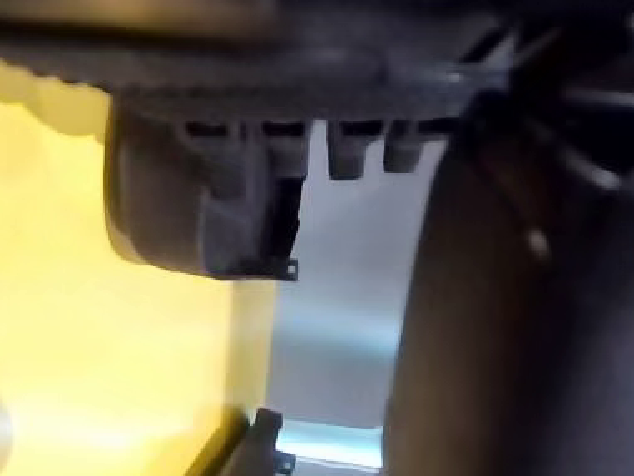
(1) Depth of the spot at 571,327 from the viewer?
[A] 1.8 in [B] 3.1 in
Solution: A
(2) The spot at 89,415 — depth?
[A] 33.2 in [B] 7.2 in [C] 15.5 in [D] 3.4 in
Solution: B
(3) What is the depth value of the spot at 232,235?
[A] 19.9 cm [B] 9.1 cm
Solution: A
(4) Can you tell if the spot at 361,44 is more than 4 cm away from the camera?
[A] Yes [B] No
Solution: A
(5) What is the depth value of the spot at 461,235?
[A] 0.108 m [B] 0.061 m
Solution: B
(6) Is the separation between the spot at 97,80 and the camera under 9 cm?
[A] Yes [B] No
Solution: A
